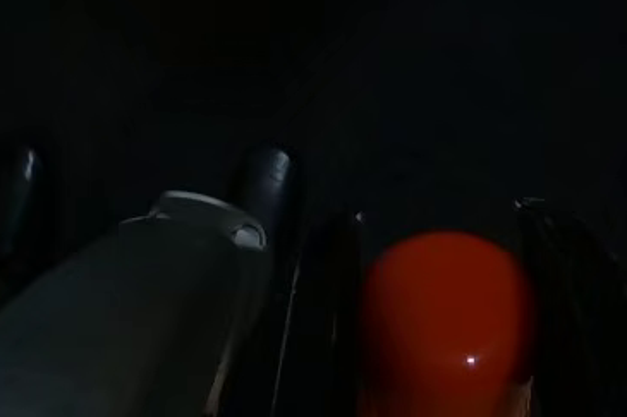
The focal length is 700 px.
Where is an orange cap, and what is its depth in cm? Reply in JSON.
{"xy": [445, 304], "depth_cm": 8.3}
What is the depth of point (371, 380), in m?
0.085
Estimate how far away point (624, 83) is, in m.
0.642
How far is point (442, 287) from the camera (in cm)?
8.5
